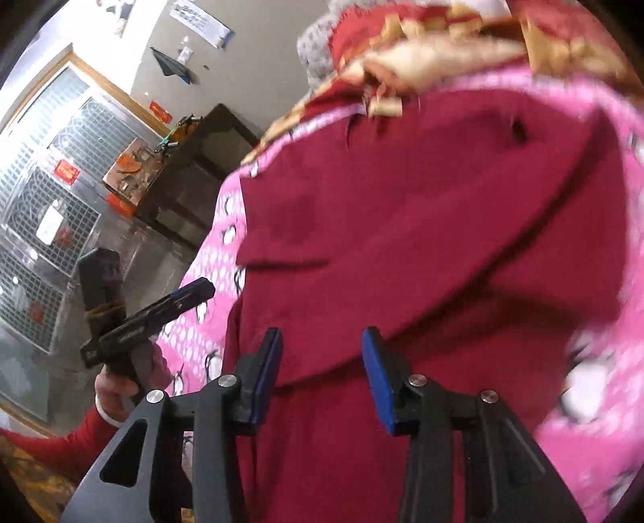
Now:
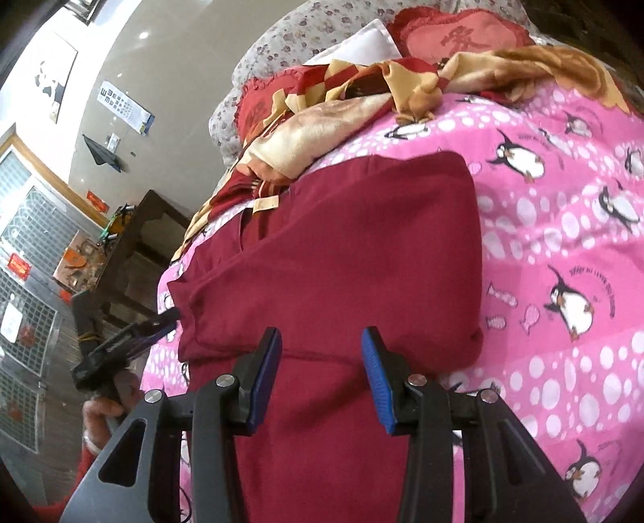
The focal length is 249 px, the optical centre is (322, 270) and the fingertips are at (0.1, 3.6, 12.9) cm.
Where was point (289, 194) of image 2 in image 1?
[416, 106]
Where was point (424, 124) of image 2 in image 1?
[563, 84]
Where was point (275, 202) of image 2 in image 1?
[398, 110]
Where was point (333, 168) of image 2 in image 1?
[473, 93]
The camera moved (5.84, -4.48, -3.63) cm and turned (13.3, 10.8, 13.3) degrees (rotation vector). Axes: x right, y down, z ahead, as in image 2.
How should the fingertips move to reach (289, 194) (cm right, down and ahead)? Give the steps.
Same point in image 1: (416, 106)
Lens distortion: too large to triangulate
Estimated depth ≈ 28.2 cm
Right of the camera ≈ -3.9 cm
Down from the camera ≈ -9.0 cm
From the fingertips = (right, down, depth) − fingertips = (-3.9, -9.0, 28.2) − (0.1, 3.6, 12.9) = (-4.0, -12.6, 15.3) cm
If I closed now, would that point be between the fingertips? no
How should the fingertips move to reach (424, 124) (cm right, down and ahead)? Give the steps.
Same point in image 1: (563, 84)
Lens distortion: too large to triangulate
Estimated depth ≈ 21.5 cm
Right of the camera ≈ 10.8 cm
Down from the camera ≈ -15.6 cm
From the fingertips = (right, down, depth) − fingertips = (10.8, -15.6, 21.5) − (0.1, 3.6, 12.9) = (10.7, -19.2, 8.6) cm
If I closed now, would that point be between the fingertips? no
